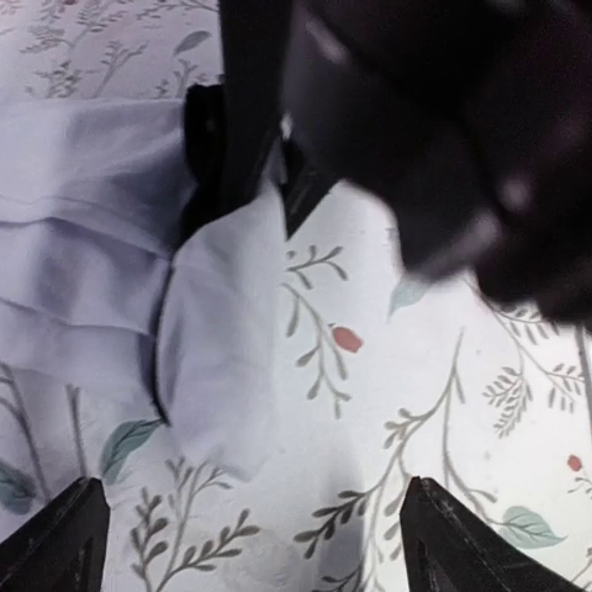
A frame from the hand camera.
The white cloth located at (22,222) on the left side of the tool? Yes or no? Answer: Yes
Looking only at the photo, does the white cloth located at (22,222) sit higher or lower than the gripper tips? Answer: Higher
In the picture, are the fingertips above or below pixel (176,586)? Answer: Above
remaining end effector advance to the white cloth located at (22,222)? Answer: 5.5 centimetres
